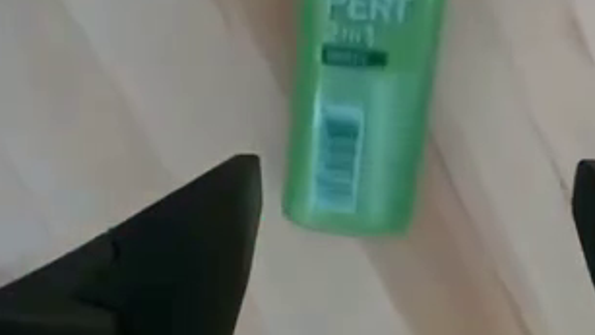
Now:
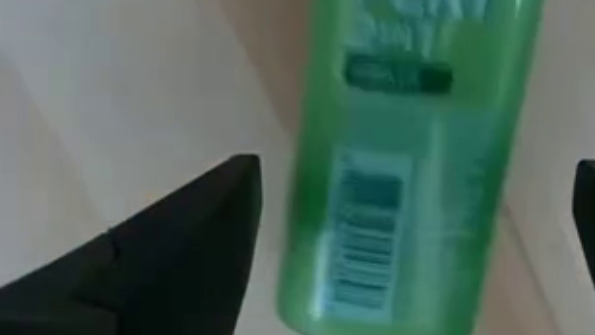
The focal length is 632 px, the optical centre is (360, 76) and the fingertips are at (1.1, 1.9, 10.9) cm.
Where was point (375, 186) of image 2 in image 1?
[341, 119]
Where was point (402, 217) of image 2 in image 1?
[359, 144]
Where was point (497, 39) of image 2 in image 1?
[414, 34]
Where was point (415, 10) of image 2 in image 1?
[362, 18]
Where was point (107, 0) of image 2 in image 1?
[163, 15]
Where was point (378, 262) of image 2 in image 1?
[346, 174]
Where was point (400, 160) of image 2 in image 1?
[357, 108]
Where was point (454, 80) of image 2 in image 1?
[389, 58]
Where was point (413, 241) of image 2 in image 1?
[368, 159]
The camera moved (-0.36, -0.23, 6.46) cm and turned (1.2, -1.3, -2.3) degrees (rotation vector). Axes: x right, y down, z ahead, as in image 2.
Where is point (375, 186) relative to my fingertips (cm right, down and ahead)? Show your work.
Match in image 1: (341, 119)
Lens distortion: small
With the camera's turn undone = (341, 119) rotated by (-1.2, 1.3, 2.3) degrees = (353, 132)
Parallax in y = 132 − 186 = -54 px
Pixels from centre = 132 − 76 = 56 px
Depth = (focal length × move down − pixels from centre × move ahead) ÷ parallax = (632 × (-0.23) − 56 × 6.46) ÷ (-54) = (-145.36 − 361.76) ÷ (-54) = -507.12 ÷ (-54) = 9.4 cm
Right of the camera = (x − centre x) × depth ÷ focal length = (375 − 360) × 9.4 ÷ 632 = 0.2 cm
Down from the camera = (y − centre y) × depth ÷ focal length = (186 − 76) × 9.4 ÷ 632 = 1.6 cm
Offset = (right, down, depth) − fingertips = (0.2, 1.6, 9.4) − (1.1, 1.9, 10.9) = (-0.9, -0.3, -1.5) cm
Between the fingers? yes
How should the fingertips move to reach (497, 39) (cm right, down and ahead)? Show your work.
Match in image 1: (414, 34)
Lens distortion: small
With the camera's turn undone = (414, 34) rotated by (-1.2, 1.3, 2.3) degrees = (430, 50)
Parallax in x = 430 − 497 = -67 px
Pixels from centre = 430 − 360 = 70 px
Depth = (focal length × move right − pixels from centre × move ahead) ÷ parallax = (632 × (-0.36) − 70 × 6.46) ÷ (-67) = (-227.52 − 452.2) ÷ (-67) = -679.72 ÷ (-67) = 10.1 cm
Right of the camera = (x − centre x) × depth ÷ focal length = (497 − 360) × 10.1 ÷ 632 = 2.2 cm
Down from the camera = (y − centre y) × depth ÷ focal length = (39 − 76) × 10.1 ÷ 632 = -0.6 cm
Offset = (right, down, depth) − fingertips = (2.2, -0.6, 10.1) − (1.1, 1.9, 10.9) = (1.1, -2.5, -0.8) cm
Between the fingers? no
